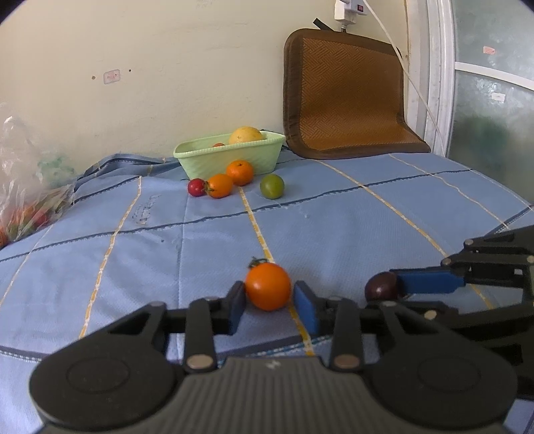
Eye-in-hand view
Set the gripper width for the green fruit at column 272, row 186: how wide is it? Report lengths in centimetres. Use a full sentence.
Side to side, the width of the green fruit at column 272, row 186 is about 2.9 centimetres.
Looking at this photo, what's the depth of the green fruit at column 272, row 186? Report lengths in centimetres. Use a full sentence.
From the viewpoint of this photo, the green fruit at column 272, row 186 is 27.4 centimetres away.
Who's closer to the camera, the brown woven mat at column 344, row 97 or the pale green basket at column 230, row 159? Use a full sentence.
Between the pale green basket at column 230, row 159 and the brown woven mat at column 344, row 97, the nearer to the camera turns out to be the pale green basket.
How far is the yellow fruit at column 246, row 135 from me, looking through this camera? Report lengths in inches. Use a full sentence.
The camera sees the yellow fruit at column 246, row 135 at a depth of 16.1 inches.
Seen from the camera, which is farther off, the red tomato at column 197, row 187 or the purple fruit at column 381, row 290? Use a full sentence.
Between the red tomato at column 197, row 187 and the purple fruit at column 381, row 290, the object deeper in the scene is the red tomato.
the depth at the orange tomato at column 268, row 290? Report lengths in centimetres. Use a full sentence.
The estimated depth of the orange tomato at column 268, row 290 from the camera is 13.6 centimetres.
